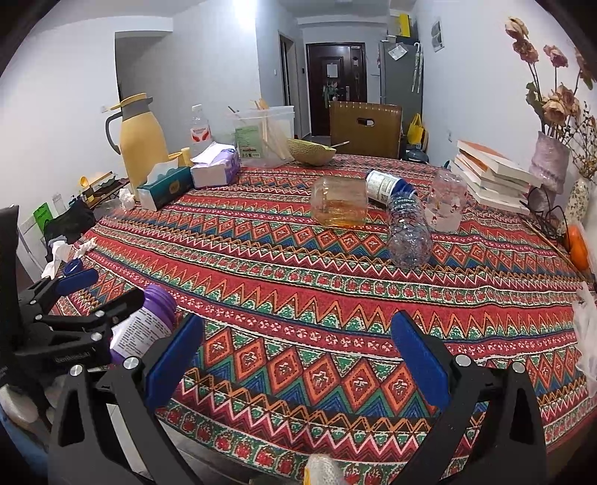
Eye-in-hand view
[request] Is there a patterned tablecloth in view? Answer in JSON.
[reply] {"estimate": true}
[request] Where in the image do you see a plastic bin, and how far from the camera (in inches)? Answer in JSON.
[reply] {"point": [265, 136], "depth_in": 22.5}
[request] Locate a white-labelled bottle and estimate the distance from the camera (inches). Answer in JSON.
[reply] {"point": [384, 184], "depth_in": 14.7}
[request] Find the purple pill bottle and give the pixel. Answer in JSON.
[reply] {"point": [143, 328]}
